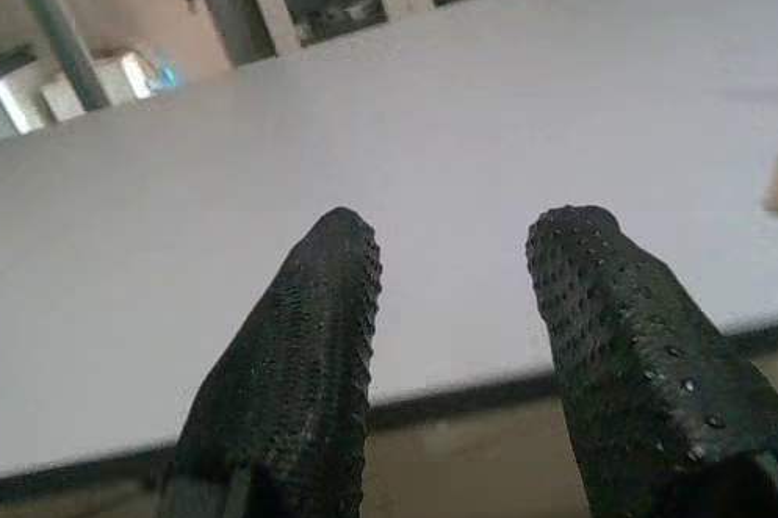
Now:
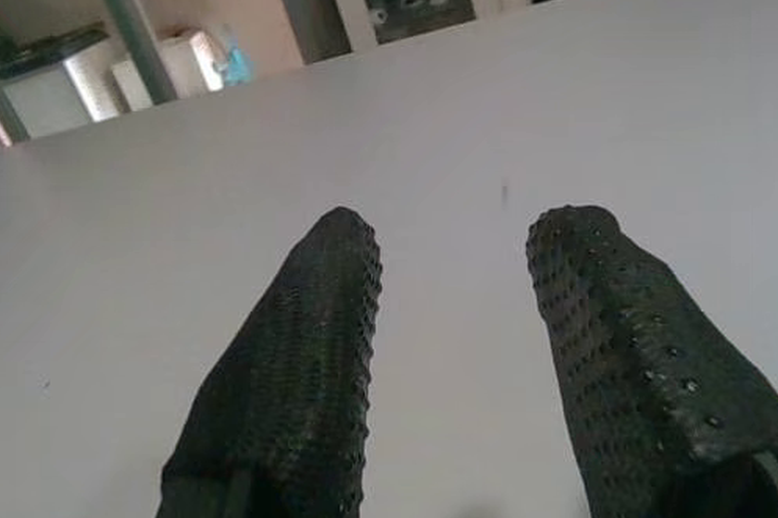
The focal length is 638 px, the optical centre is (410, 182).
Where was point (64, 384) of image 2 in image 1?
[72, 283]
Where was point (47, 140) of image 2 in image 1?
[1, 143]
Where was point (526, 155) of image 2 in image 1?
[410, 114]
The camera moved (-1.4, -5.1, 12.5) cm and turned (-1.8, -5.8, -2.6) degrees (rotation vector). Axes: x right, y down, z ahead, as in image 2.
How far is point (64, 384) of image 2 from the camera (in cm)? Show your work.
In image 1: (72, 283)
Lens distortion: small
Corrected for the turn = (72, 283) rotated by (1.8, 5.8, 2.6) degrees = (148, 245)
Disparity in y = 245 − 384 = -139 px
Pixels from centre = 245 − 182 = 63 px
Depth = (focal length × move down − pixels from centre × move ahead) / disparity = (638 × (-5.1) − 63 × 12.5) / (-139) = (-3253.8 − 787.5) / (-139) = -4041.3 / (-139) = 29.1 cm
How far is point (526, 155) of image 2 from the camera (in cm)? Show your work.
In image 1: (410, 114)
Lens distortion: small
Corrected for the turn = (410, 114) rotated by (1.8, 5.8, 2.6) degrees = (478, 95)
Disparity in y = 95 − 155 = -60 px
Pixels from centre = 95 − 182 = -87 px
Depth = (focal length × move down − pixels from centre × move ahead) / disparity = (638 × (-5.1) − (-87) × 12.5) / (-60) = (-3253.8 − (-1087.5)) / (-60) = -2166.3 / (-60) = 36.1 cm
